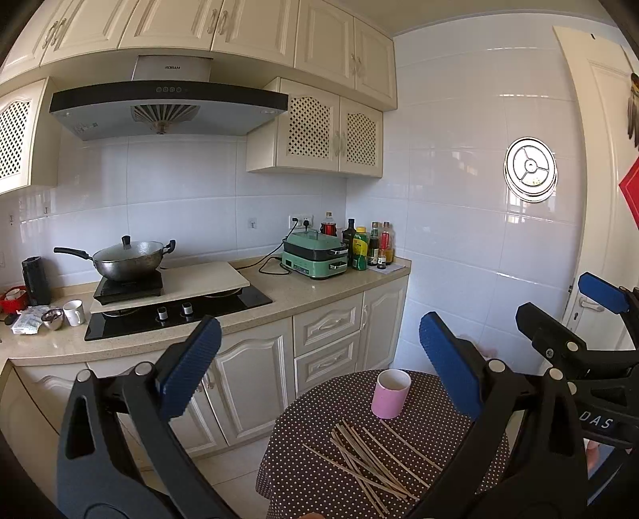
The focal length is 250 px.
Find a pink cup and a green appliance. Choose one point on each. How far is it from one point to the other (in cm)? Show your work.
Pink cup: pixel (393, 383), depth ≈ 51.7 cm
Green appliance: pixel (316, 254), depth ≈ 114.7 cm
Gap in the image plane ≈ 35.8 cm
Depth gap = 114.7 − 51.7 = 63.0 cm
Straight-line distance = √(gap in the image plane² + depth gap²) = √(35.8² + 63.0²) = 72.5 cm
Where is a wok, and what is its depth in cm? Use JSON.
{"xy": [131, 260], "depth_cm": 66.3}
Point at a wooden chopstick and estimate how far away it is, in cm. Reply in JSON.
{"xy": [384, 424], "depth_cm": 45.6}
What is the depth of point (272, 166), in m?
1.042
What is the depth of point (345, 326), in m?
1.131
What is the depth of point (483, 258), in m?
1.035
